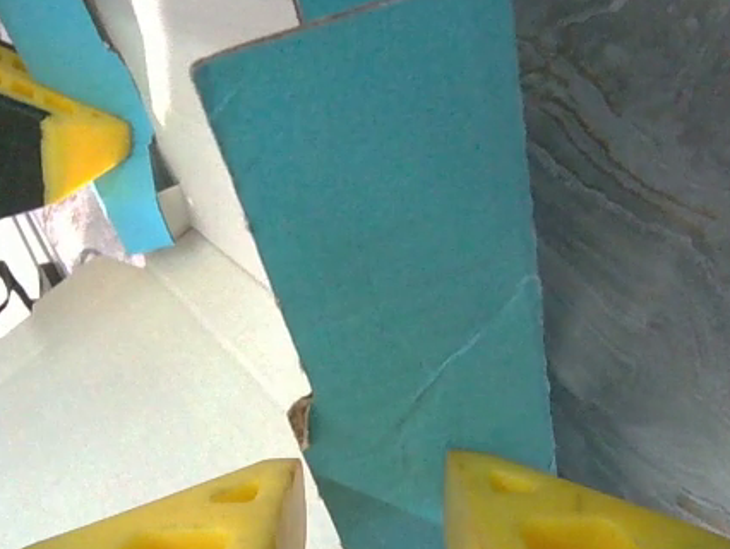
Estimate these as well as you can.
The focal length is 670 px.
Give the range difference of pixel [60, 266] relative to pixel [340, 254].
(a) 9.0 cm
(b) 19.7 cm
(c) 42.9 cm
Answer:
(c)
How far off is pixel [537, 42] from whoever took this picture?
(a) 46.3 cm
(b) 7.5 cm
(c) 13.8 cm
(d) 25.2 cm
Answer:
(c)
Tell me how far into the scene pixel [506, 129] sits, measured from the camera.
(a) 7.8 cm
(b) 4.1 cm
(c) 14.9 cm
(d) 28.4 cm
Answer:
(a)
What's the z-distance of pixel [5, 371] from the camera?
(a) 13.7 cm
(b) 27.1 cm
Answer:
(b)
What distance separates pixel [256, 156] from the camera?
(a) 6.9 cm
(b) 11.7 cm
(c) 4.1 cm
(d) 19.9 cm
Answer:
(a)
